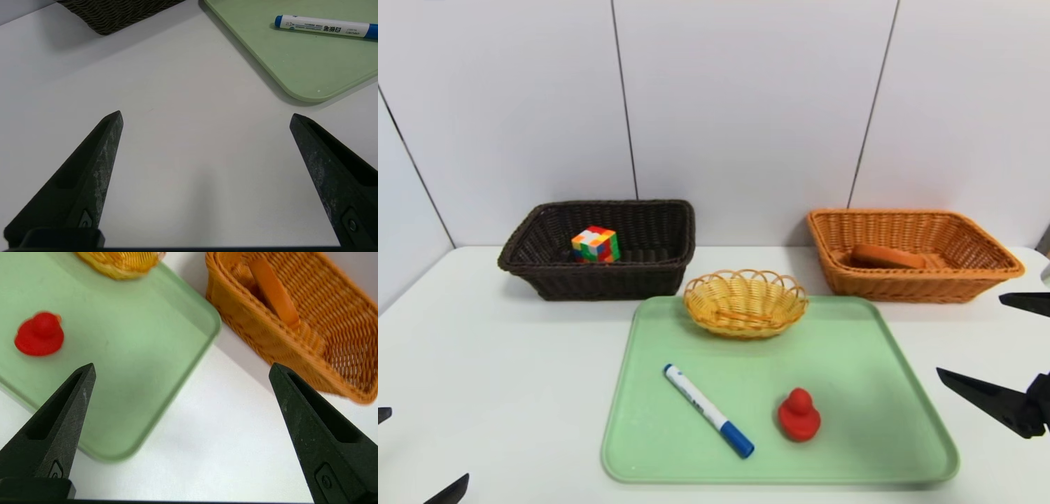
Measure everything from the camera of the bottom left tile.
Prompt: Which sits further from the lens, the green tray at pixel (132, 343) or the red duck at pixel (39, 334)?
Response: The green tray is the farther one.

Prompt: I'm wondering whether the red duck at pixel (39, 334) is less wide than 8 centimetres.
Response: Yes.

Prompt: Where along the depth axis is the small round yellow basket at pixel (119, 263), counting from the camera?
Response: About 30.7 centimetres from the camera.

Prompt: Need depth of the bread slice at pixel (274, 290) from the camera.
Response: 26.9 centimetres from the camera.

